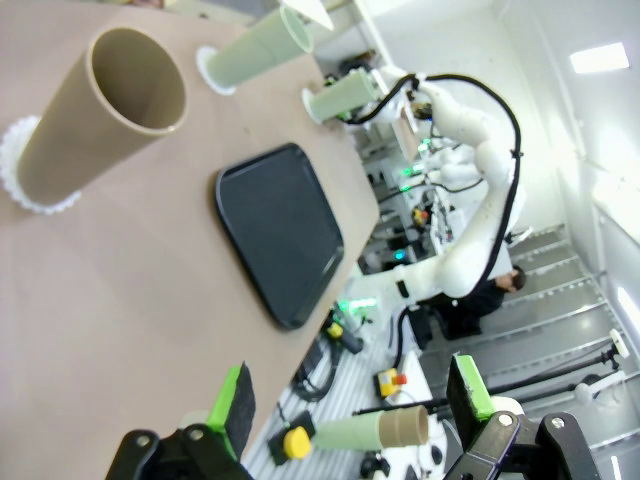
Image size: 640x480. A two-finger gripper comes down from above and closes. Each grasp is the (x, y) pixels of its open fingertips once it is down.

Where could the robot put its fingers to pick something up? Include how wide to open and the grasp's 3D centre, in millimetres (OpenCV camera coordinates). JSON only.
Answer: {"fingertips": [[226, 158], [235, 181]], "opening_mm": 37, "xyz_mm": [-129, -112, 519]}

